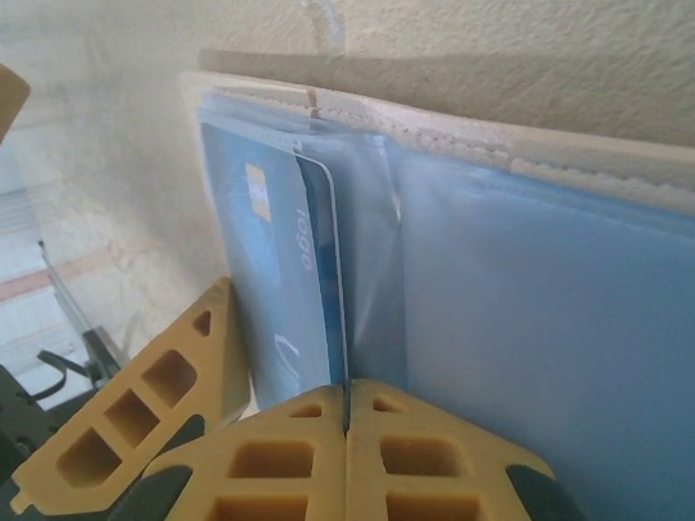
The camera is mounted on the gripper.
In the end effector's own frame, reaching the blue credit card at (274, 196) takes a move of 15 millimetres left, 34 millimetres up and 20 millimetres forward.
